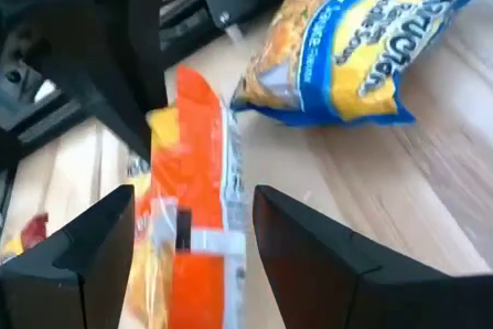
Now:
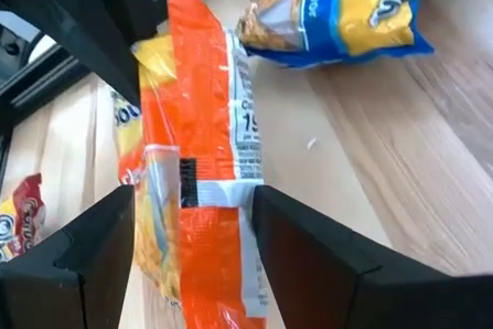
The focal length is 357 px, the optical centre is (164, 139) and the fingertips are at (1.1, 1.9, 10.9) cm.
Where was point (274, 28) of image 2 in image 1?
[272, 88]
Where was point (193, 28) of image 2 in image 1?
[196, 103]
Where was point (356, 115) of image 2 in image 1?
[348, 173]
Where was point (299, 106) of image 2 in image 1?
[296, 161]
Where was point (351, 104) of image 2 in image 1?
[343, 163]
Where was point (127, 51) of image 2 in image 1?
[142, 118]
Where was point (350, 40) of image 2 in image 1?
[341, 106]
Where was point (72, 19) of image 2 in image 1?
[99, 93]
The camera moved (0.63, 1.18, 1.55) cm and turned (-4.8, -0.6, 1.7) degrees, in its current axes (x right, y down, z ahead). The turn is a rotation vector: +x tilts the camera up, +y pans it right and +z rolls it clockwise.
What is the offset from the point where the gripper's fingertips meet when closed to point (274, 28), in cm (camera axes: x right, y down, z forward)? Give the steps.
In image 1: (272, 88)
Lens distortion: small, but there's too little parallax to triangulate reliably
Estimated depth: about 20.5 cm
Right of the camera = (x - centre x) * depth / focal length = (274 - 164) * 20.5 / 357 = 6.3 cm
Down from the camera = (y - centre y) * depth / focal length = (28 - 139) * 20.5 / 357 = -6.4 cm
Offset = (right, down, depth) - fingertips = (6.3, -6.4, 20.5) - (1.1, 1.9, 10.9) = (5.2, -8.3, 9.6) cm
Between the fingers? no
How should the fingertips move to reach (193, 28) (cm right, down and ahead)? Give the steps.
In image 1: (196, 103)
Lens distortion: small
Without the rotation = (196, 103) rotated by (4.8, 0.6, -1.7) degrees = (199, 71)
Parallax in y = 71 - 28 = 43 px
Pixels from centre = 71 - 139 = -68 px
Depth = (focal length * move down - pixels from centre * move ahead) / parallax = (357 * 1.18 - (-68) * 1.55) / 43 = (421.26 - (-105.4)) / 43 = 526.66 / 43 = 12.2 cm
Right of the camera = (x - centre x) * depth / focal length = (193 - 164) * 12.2 / 357 = 1.0 cm
Down from the camera = (y - centre y) * depth / focal length = (28 - 139) * 12.2 / 357 = -3.8 cm
Offset = (right, down, depth) - fingertips = (1.0, -3.8, 12.2) - (1.1, 1.9, 10.9) = (-0.1, -5.7, 1.3) cm
Between the fingers? no
